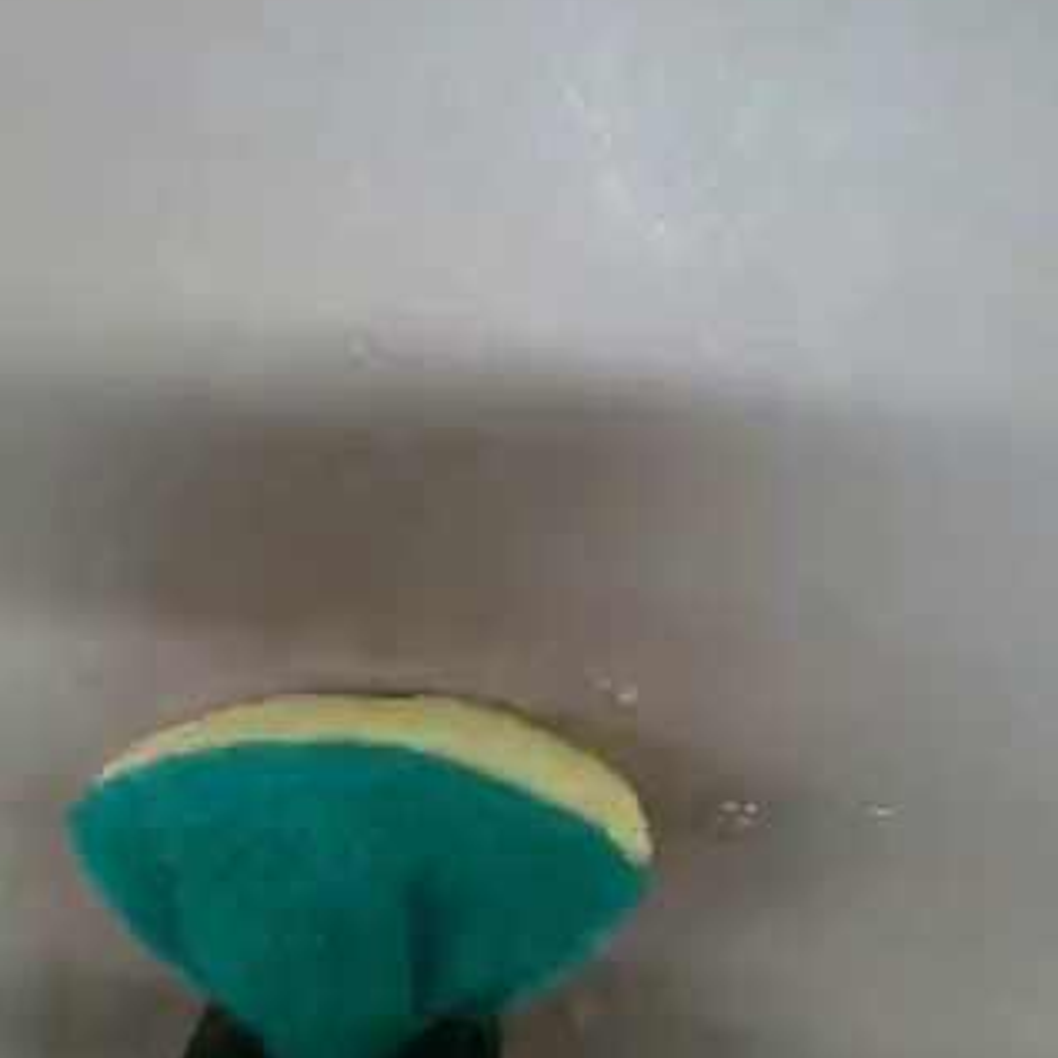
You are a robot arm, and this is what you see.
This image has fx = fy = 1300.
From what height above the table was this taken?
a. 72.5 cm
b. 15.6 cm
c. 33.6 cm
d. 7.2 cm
b
